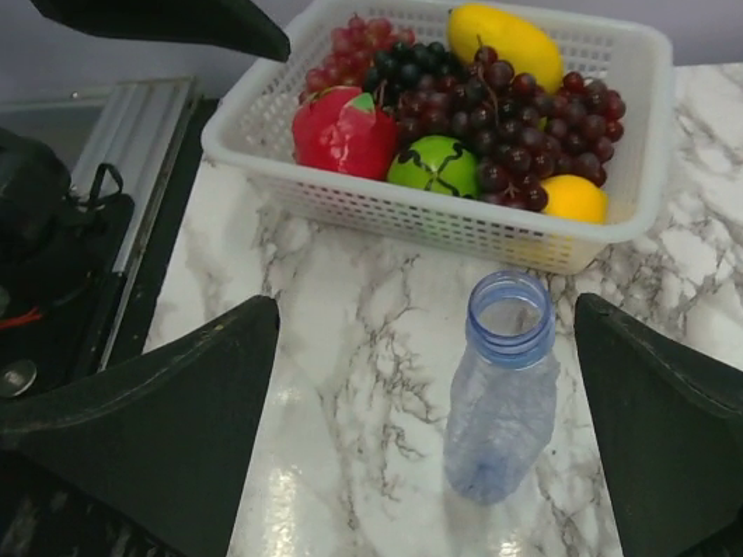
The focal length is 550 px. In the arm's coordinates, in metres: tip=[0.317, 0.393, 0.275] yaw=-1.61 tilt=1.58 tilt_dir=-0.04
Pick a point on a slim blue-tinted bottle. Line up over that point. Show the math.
Slim blue-tinted bottle: at (501, 423)
Where the gripper would land: (434, 531)
Error right in the picture ≈ 0.032 m
Error up in the picture ≈ 0.018 m
Picture right, in the arm's axes = (cos(yaw), sin(yaw)) = (cos(-1.61), sin(-1.61)) = (-0.039, -0.999)
Picture up, in the arm's axes = (-sin(yaw), cos(yaw)) = (0.999, -0.039)
Move = error right × picture right + error up × picture up = 0.032 × (-0.039, -0.999) + 0.018 × (0.999, -0.039) = (0.017, -0.033) m
New position = tip + move = (0.317, 0.393) + (0.017, -0.033) = (0.334, 0.360) m
Length of the move = √(0.017² + (-0.033)²) = 0.037 m
Lined up before moving (within 0.02 m)? 0.037 ≥ 0.02, so no
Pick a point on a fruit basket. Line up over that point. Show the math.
Fruit basket: at (248, 133)
Where the gripper would land: (434, 531)
Error right in the picture ≈ -0.159 m
Error up in the picture ≈ 0.290 m
Picture right, in the arm's axes = (cos(yaw), sin(yaw)) = (cos(-1.61), sin(-1.61)) = (-0.039, -0.999)
Picture up, in the arm's axes = (-sin(yaw), cos(yaw)) = (0.999, -0.039)
Move = error right × picture right + error up × picture up = -0.159 × (-0.039, -0.999) + 0.290 × (0.999, -0.039) = (0.296, 0.148) m
New position = tip + move = (0.317, 0.393) + (0.296, 0.148) = (0.613, 0.541) m
Length of the move = √(0.296² + 0.148²) = 0.331 m
Lined up before moving (within 0.02 m)? 0.331 ≥ 0.02, so no
